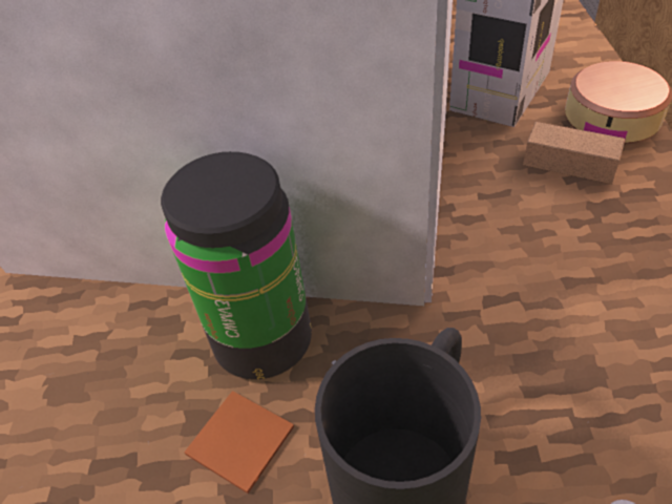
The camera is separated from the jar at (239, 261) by 34.0 centimetres.
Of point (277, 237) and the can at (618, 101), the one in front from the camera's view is point (277, 237).
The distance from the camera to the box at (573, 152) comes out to 52.6 centimetres.
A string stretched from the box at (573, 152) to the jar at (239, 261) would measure 32.1 centimetres.
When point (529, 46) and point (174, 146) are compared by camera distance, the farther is point (529, 46).
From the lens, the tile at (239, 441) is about 40.0 centimetres away.
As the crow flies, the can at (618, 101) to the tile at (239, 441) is 42.1 centimetres.
